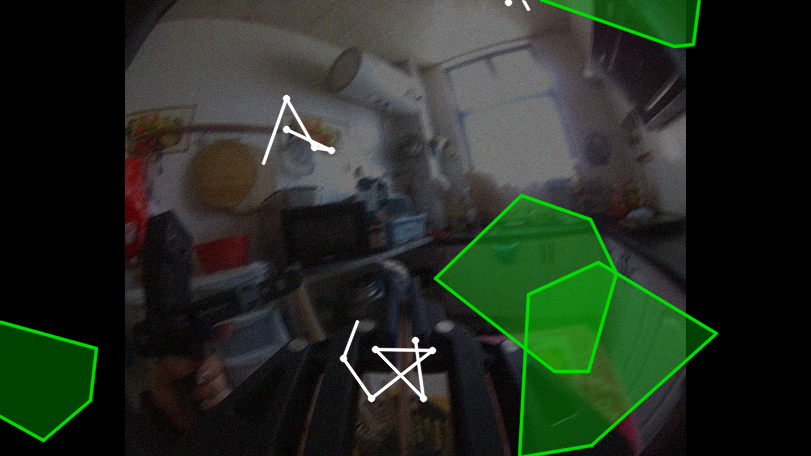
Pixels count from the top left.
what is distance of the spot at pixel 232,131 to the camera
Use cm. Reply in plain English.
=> About 82.4 centimeters from the camera.
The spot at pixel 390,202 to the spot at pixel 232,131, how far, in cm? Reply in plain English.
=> Somewhere around 122.9 centimeters.
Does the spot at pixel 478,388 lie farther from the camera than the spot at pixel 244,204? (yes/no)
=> No.
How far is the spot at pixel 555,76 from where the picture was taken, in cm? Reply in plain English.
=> Approximately 128.0 centimeters.
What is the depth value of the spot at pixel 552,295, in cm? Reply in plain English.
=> That's 117.3 centimeters.
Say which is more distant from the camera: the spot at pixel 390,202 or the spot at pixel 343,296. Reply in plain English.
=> The spot at pixel 390,202 is the farther one.
